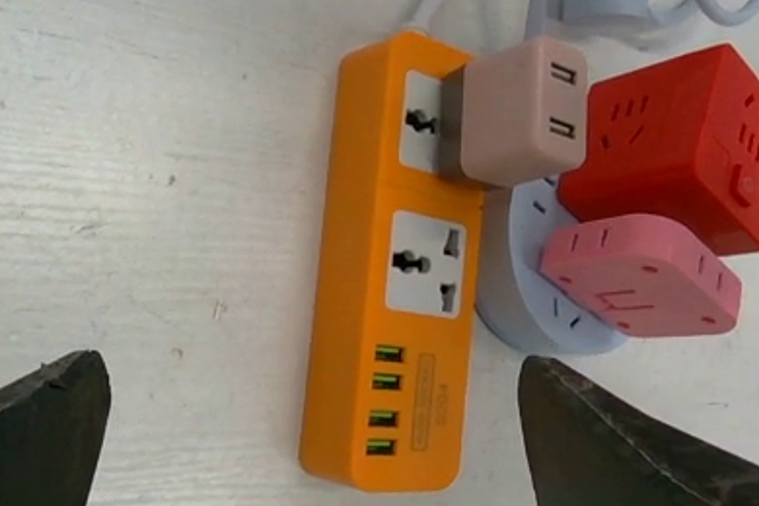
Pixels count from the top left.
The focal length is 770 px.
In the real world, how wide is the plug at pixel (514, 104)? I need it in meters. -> 0.049 meters.
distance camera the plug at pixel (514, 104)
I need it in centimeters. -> 23.8 centimeters.
